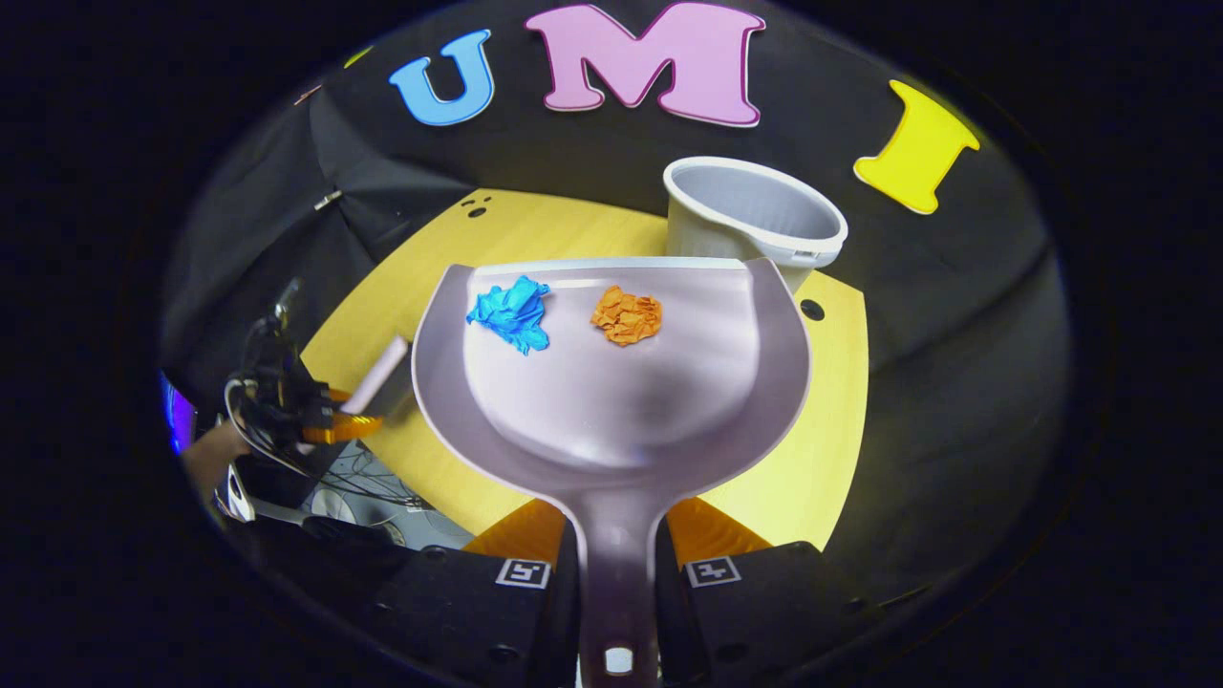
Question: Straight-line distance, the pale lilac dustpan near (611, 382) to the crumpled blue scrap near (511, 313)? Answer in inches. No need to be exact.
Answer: approx. 3 in

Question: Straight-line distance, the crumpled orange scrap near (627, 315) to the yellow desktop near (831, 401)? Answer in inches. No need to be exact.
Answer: approx. 13 in

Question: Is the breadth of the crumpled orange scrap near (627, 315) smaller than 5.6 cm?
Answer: yes

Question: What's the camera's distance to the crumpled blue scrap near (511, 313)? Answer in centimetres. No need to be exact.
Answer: approx. 16 cm

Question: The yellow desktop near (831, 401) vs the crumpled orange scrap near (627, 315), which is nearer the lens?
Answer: the crumpled orange scrap

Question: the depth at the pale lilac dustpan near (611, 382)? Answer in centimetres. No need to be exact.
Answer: approx. 16 cm

